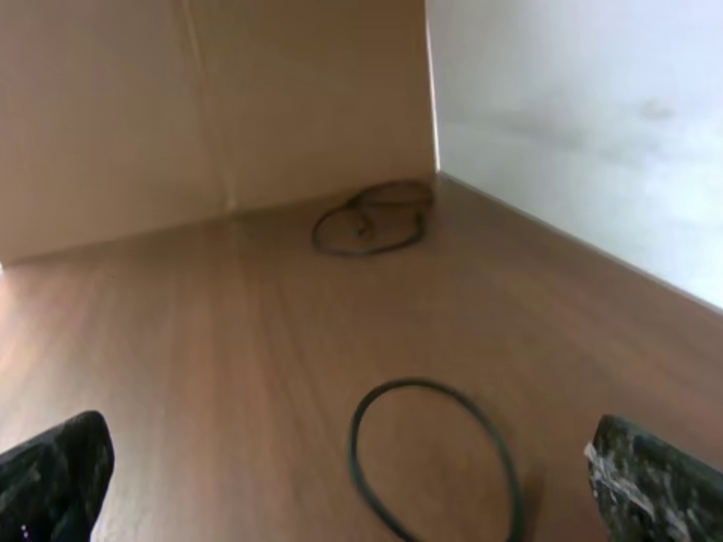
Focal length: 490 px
Checking: how far is the point at x=607, y=232 from my camera right now, in cm? Somewhere near 59.1cm.
Depth reading at the point at x=699, y=321, in cm? About 45.9cm from the camera.
Is the gap between the camera and the point at x=511, y=175 smaller than 31cm? No.
For my depth test, please say which of the point at x=509, y=395 and the point at x=14, y=479 is the farther object. the point at x=509, y=395
What distance is the point at x=380, y=301 from the camera at, in cm? The camera is 56.4cm from the point at x=380, y=301.
Can you tell how far the point at x=627, y=76 is from the camera, in cm? Approximately 51.4cm.
Determine the distance from the point at x=380, y=301 to the point at x=509, y=395. [cm] Around 20.1cm.
